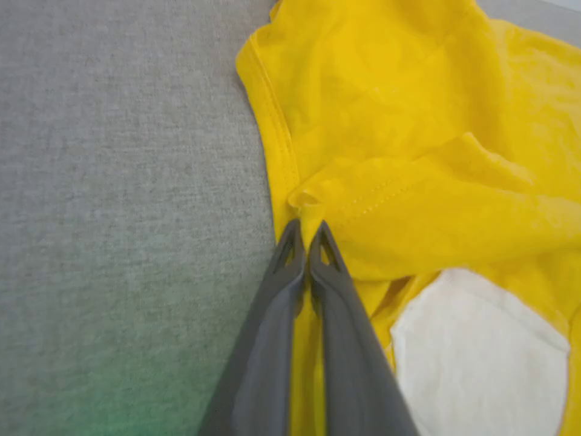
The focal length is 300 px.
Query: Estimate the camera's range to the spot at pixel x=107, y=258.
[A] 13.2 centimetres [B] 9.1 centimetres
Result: [B] 9.1 centimetres
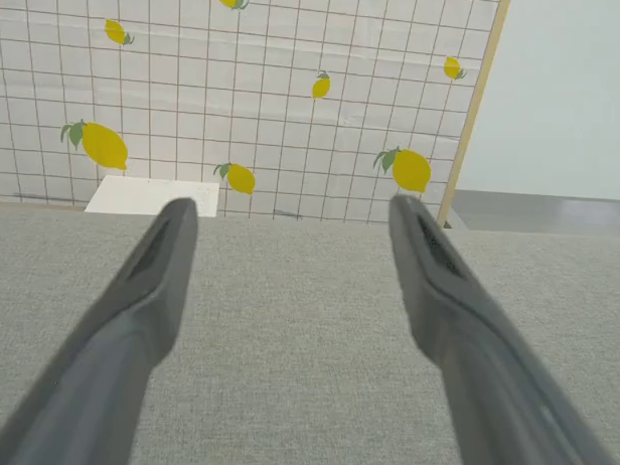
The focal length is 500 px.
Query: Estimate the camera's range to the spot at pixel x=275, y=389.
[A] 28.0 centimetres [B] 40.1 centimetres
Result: [A] 28.0 centimetres
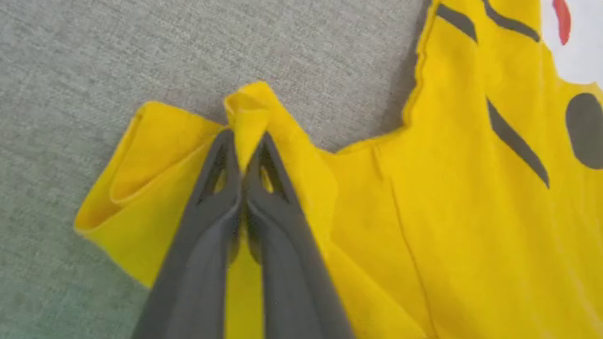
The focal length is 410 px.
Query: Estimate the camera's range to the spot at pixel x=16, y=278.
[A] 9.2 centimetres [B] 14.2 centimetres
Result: [A] 9.2 centimetres
